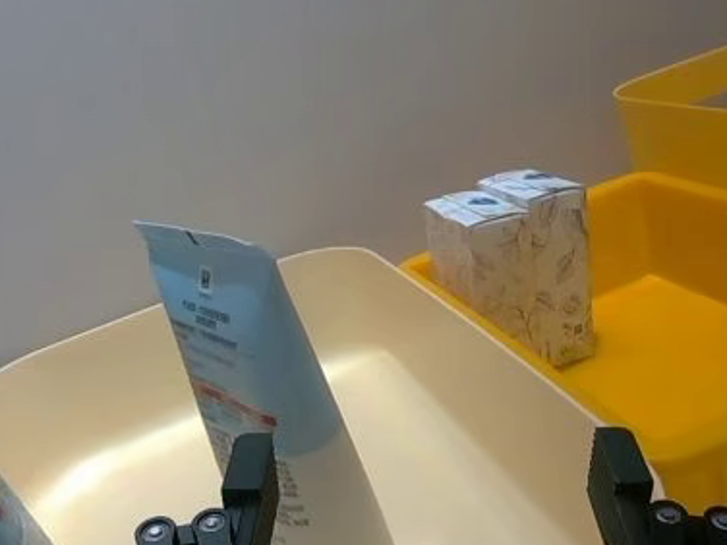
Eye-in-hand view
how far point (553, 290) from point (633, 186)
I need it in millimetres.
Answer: 118
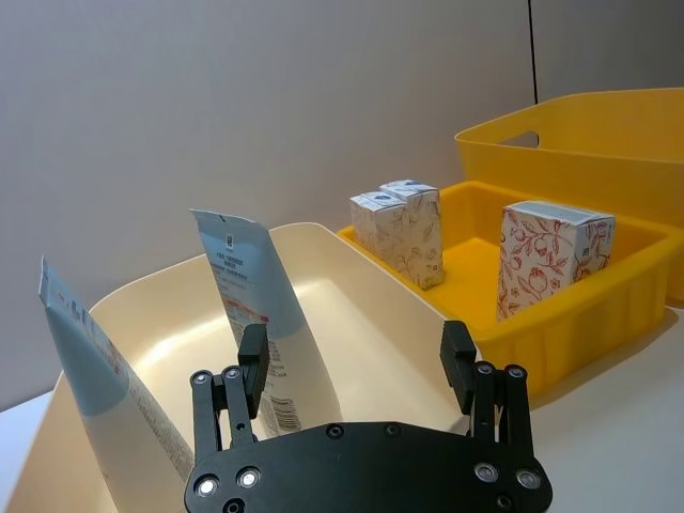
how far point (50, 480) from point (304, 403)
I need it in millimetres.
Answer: 151
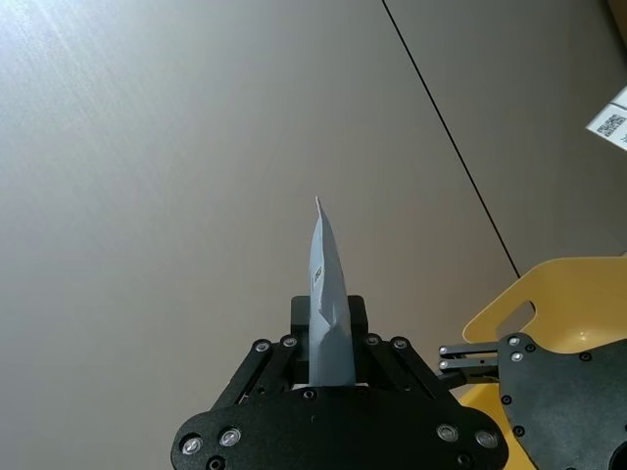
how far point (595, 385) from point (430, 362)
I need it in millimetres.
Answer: 368
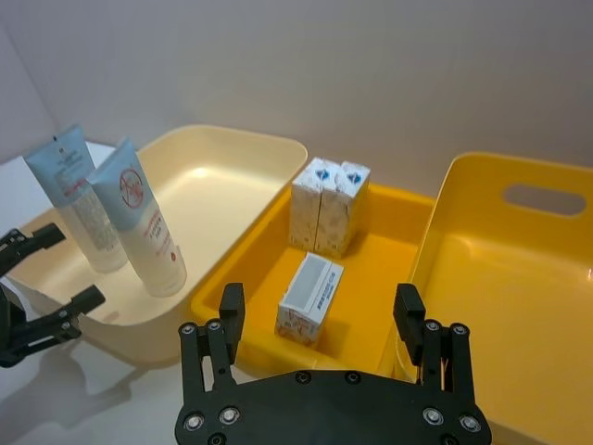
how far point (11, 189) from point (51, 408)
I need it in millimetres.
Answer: 467
